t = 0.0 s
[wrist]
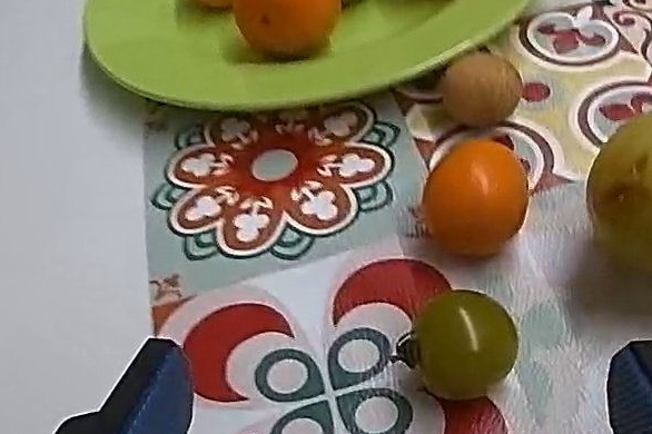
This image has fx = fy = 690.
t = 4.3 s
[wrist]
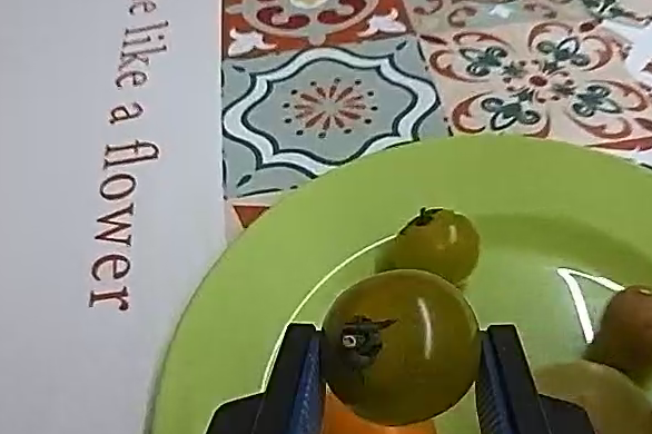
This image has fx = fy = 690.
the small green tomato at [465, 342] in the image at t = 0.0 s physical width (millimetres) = 28
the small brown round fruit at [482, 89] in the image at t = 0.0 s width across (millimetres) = 28
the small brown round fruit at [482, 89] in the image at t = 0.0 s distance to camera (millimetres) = 226
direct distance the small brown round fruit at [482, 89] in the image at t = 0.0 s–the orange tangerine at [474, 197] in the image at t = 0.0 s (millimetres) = 51
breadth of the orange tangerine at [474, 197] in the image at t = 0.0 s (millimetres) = 35
